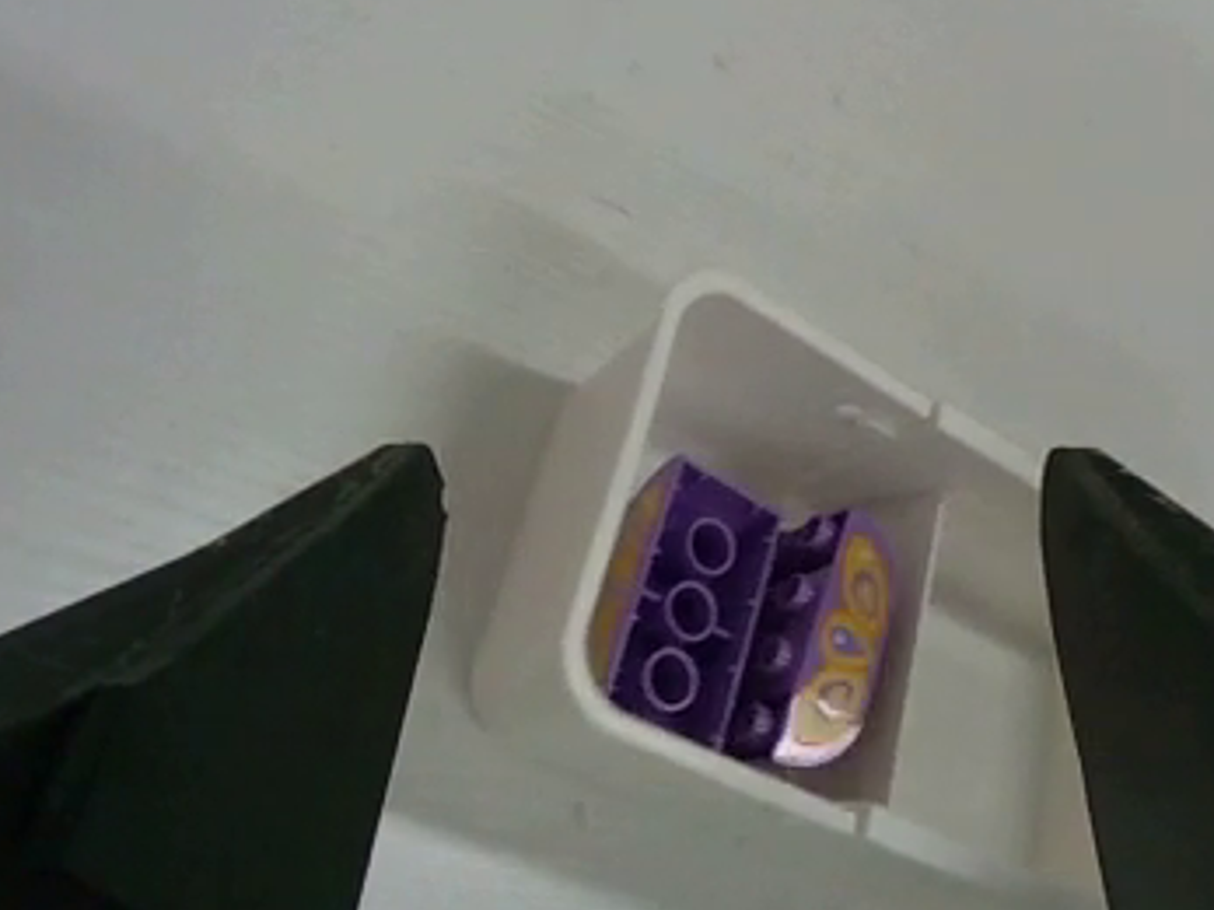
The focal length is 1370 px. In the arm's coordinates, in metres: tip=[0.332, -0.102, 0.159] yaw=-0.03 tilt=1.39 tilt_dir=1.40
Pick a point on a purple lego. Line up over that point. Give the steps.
Purple lego: at (739, 631)
Where the gripper would land: (274, 696)
Offset right in the image: about 0.088 m
Offset up in the image: about 0.020 m
Image right, in the arm's axes = (cos(yaw), sin(yaw)) = (cos(-0.03), sin(-0.03)) = (1.000, -0.030)
Image up, in the arm's axes = (-sin(yaw), cos(yaw)) = (0.030, 1.000)
Move = offset right * image right + offset up * image up = 0.088 * (1.000, -0.030) + 0.020 * (0.030, 1.000) = (0.089, 0.017) m
Goal = tip + move = (0.332, -0.102) + (0.089, 0.017) = (0.421, -0.085) m
Length of the move = sqrt(0.089^2 + 0.017^2) = 0.091 m
Lined up to begin with (within 0.02 m)? 0.091 >= 0.02, so no
